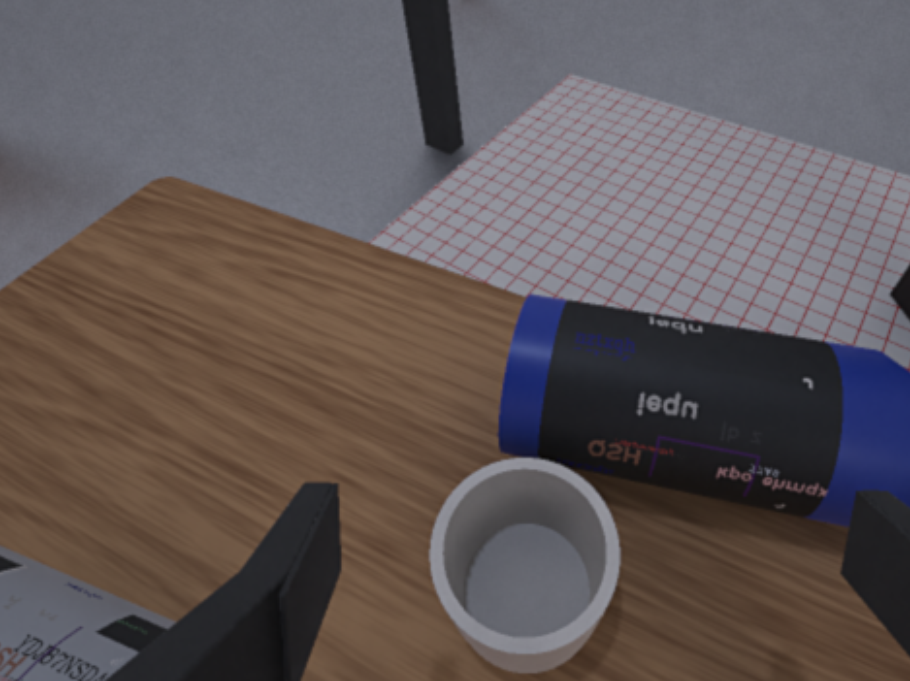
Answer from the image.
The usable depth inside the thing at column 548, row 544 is 4.3 cm.
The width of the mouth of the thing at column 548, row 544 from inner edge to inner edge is 5.0 cm.
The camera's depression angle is 52°.
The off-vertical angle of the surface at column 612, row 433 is 30°.
